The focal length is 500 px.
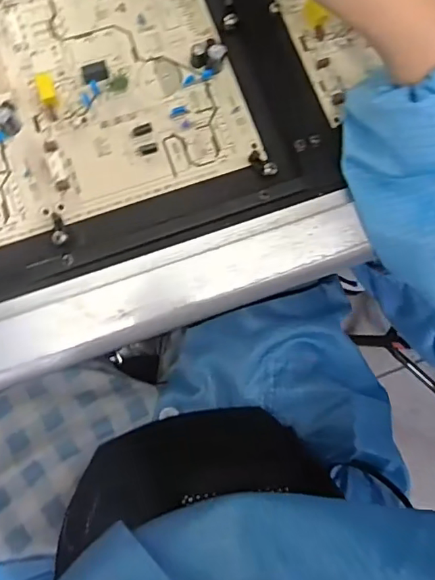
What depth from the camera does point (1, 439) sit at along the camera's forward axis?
47.6 cm

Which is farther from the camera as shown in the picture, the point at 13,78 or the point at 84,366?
the point at 84,366

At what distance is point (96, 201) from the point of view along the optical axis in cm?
31.6

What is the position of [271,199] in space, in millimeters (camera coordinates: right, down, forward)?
(33, -62, 324)

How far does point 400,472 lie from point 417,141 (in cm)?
33.4

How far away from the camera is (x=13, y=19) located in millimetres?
314

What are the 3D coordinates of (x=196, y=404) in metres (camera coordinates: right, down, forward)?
(-0.025, 0.101, 0.497)

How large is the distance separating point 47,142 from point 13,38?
0.276 ft

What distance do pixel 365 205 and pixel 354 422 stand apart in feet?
0.736

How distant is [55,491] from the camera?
46.3 cm

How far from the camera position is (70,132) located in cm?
31.5

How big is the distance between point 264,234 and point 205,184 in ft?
0.170

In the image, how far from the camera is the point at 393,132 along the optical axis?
0.281 m

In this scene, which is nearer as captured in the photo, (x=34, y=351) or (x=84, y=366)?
(x=34, y=351)

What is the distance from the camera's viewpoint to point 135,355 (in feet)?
2.040

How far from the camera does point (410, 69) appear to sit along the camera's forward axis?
278mm

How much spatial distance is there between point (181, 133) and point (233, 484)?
30.9 centimetres

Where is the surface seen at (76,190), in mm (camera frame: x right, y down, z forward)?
(-94, -67, 314)

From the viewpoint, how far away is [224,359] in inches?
19.66

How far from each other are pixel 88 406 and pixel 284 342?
200 mm

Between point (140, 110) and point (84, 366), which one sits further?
point (84, 366)
